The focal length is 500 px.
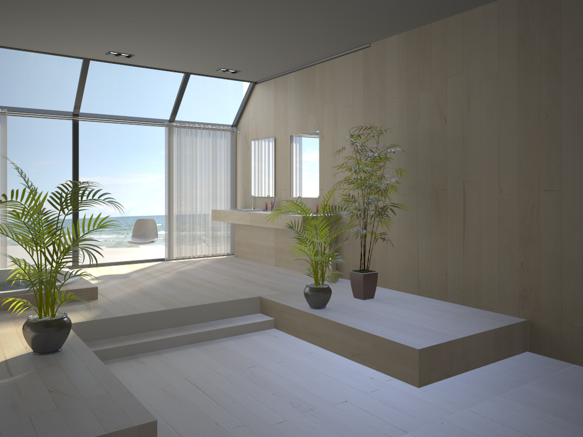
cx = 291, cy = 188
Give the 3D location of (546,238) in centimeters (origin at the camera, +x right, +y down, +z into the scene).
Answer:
(206, 40, 408)

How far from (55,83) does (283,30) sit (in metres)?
13.4

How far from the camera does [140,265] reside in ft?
23.7

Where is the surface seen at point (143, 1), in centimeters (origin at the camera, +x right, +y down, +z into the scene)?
(-132, -165, 447)

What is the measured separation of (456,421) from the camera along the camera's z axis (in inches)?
116

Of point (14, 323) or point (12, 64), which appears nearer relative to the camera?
point (14, 323)

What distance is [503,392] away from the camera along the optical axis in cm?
335

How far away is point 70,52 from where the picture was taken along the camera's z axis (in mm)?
6125

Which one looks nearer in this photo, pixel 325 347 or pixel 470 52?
pixel 325 347

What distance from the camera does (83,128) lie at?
54.5ft

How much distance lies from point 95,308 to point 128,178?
1319 centimetres

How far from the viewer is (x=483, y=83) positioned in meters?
4.55

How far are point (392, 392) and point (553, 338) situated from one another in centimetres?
158

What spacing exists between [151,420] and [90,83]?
1618cm

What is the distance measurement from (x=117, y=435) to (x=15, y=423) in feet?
1.66

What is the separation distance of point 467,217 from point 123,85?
14923 millimetres

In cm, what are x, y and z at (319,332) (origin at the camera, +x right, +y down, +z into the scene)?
(24, 124, 433)

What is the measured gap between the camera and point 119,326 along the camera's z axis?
14.2 ft

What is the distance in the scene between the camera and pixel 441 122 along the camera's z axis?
16.2ft

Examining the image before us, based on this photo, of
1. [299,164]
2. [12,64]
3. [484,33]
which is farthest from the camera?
[12,64]

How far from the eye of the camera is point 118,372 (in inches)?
147

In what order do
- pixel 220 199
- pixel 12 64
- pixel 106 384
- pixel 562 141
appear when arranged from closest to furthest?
pixel 106 384, pixel 562 141, pixel 220 199, pixel 12 64

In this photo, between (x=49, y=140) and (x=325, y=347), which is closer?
(x=325, y=347)
